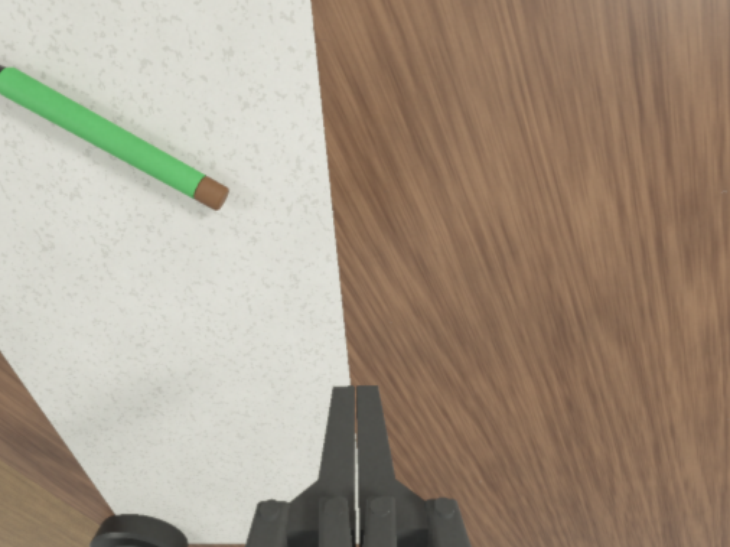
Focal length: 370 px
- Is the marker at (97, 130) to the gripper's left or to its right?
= left
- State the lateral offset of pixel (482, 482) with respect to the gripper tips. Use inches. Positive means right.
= +4.4
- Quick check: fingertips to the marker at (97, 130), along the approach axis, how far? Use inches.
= 3.0
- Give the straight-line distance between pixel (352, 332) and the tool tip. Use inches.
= 4.2
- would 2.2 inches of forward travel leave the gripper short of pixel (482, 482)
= Yes
